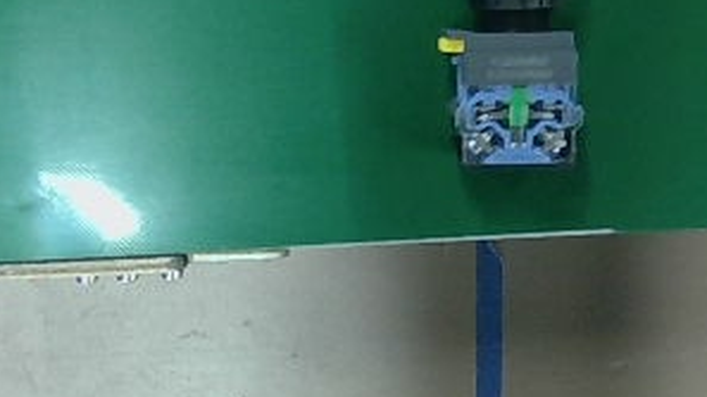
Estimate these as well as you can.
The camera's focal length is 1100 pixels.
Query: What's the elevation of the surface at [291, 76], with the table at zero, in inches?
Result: Relative to the table, the height of the surface at [291, 76] is 2.6 inches.
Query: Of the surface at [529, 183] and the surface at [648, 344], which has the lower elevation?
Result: Of the surface at [529, 183] and the surface at [648, 344], the surface at [648, 344] is lower.
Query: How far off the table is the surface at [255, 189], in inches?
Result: Measured up from the table, the surface at [255, 189] is at 2.7 inches.
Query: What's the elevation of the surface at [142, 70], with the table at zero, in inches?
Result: Relative to the table, the height of the surface at [142, 70] is 2.6 inches.
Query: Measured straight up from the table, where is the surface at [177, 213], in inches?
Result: Relative to the table, the height of the surface at [177, 213] is 2.7 inches.
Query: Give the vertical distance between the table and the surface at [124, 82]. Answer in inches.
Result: Relative to the table, the height of the surface at [124, 82] is 2.7 inches.
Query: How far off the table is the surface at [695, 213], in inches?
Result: Relative to the table, the height of the surface at [695, 213] is 2.7 inches.
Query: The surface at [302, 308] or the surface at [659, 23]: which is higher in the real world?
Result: Of the surface at [302, 308] and the surface at [659, 23], the surface at [659, 23] is higher.
